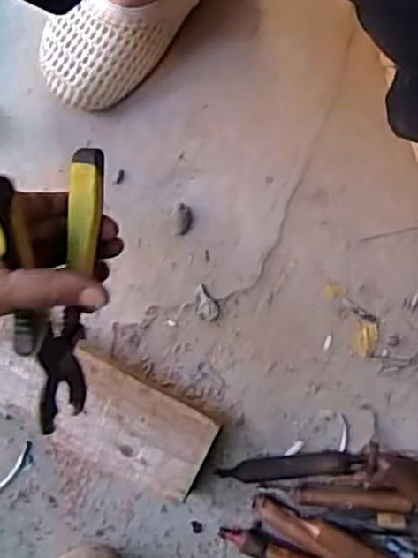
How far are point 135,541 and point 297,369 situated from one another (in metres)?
0.197

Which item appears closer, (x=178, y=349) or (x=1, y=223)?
(x=1, y=223)

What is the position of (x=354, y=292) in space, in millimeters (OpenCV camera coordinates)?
(131, 11, 584)

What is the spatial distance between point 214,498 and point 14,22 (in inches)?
19.02

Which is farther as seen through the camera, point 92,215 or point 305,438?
point 305,438

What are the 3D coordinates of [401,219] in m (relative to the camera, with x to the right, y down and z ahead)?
(0.175, -0.055, 0.585)

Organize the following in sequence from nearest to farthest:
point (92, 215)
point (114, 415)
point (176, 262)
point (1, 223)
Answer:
point (1, 223) < point (92, 215) < point (114, 415) < point (176, 262)

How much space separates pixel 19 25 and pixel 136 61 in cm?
14.0

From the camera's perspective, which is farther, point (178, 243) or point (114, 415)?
point (178, 243)

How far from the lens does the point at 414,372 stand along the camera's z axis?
572 millimetres

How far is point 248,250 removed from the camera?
0.600 metres

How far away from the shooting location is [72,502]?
59.7 centimetres

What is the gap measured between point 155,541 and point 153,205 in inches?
11.32

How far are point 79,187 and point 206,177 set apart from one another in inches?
7.64

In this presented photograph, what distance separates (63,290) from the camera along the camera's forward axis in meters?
0.373

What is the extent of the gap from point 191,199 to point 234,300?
10.0 cm

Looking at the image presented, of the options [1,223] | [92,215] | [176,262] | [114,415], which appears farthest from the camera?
[176,262]

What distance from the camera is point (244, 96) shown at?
607 mm

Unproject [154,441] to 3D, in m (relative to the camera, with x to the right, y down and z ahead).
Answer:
(-0.040, 0.126, 0.542)

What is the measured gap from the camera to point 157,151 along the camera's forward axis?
2.009 ft

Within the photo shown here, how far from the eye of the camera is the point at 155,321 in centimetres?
60.1

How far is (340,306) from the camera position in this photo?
0.585 m

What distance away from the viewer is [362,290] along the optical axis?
58.4 cm
